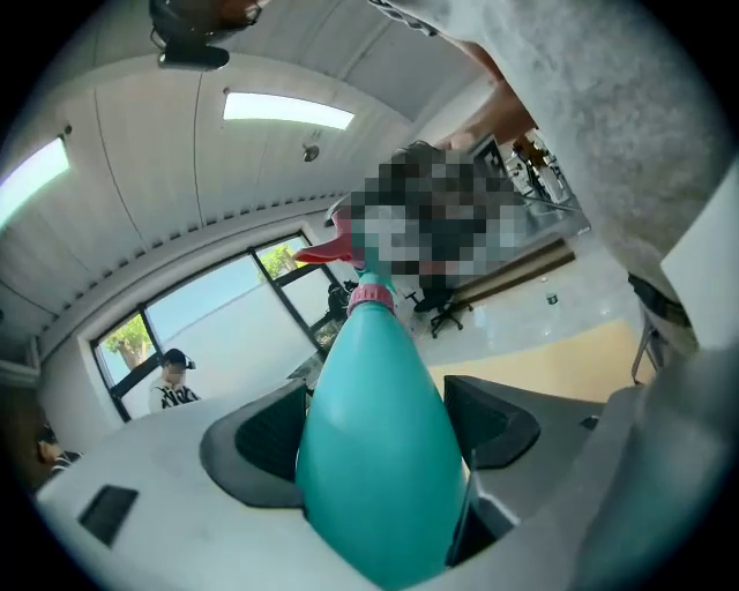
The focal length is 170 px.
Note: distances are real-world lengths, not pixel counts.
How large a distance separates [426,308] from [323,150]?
2537mm

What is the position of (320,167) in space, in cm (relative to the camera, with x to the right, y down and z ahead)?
(-77.2, -185.7, 214.0)

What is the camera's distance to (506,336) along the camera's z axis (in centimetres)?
166.1

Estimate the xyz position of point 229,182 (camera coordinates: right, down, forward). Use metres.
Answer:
(-1.557, -1.218, 1.359)

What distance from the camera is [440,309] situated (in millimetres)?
2555

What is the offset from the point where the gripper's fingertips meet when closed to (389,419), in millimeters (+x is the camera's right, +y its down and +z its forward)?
(-2, -5, -51)

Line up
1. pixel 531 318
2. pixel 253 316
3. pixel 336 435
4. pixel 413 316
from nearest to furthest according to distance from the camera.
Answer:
1. pixel 336 435
2. pixel 531 318
3. pixel 253 316
4. pixel 413 316

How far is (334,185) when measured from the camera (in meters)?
2.75

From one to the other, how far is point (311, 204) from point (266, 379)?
2761mm

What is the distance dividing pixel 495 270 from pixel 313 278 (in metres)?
2.89

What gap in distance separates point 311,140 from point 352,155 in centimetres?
87.9

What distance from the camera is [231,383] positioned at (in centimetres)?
161.2

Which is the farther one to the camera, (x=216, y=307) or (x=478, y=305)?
(x=478, y=305)

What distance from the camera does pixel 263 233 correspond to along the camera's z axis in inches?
85.83

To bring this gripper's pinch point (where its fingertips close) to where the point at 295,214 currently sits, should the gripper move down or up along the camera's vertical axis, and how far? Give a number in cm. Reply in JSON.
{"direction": "up", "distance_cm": 133.2}

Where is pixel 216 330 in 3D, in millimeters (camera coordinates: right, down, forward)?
(-1948, 439, 1707)

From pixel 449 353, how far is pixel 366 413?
2.30 meters

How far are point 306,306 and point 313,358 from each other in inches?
30.25

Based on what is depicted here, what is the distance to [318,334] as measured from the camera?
246.5 cm

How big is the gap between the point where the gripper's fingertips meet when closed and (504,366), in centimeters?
44.8

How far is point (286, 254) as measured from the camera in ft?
8.53

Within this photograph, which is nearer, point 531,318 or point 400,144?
point 531,318

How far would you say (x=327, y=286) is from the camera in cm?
282.0

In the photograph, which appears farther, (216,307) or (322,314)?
(322,314)

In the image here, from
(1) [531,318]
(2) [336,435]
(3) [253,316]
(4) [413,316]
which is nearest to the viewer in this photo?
(2) [336,435]

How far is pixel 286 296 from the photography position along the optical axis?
7.791 ft

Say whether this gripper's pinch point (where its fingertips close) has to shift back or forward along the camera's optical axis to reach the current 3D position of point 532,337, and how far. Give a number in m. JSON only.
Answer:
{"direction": "forward", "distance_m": 1.289}
